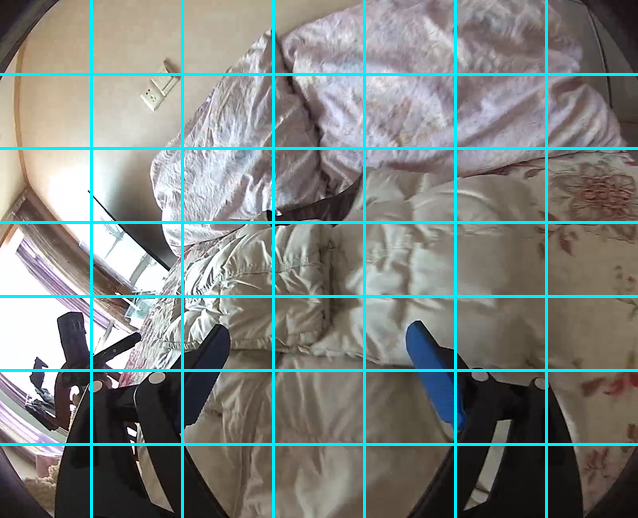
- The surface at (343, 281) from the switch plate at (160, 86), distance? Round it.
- 76 cm
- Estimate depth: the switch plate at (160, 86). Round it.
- 47 cm
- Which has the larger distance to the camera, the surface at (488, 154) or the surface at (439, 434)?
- the surface at (488, 154)
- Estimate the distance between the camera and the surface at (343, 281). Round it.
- 24 cm
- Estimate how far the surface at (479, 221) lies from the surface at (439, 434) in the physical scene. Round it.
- 16 cm
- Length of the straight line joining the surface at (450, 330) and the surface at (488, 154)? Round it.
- 27 cm
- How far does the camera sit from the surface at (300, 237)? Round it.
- 26 cm
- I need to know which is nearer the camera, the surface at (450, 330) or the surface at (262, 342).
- the surface at (450, 330)
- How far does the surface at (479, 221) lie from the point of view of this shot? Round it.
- 16 cm
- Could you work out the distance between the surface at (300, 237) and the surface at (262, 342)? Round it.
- 12 cm
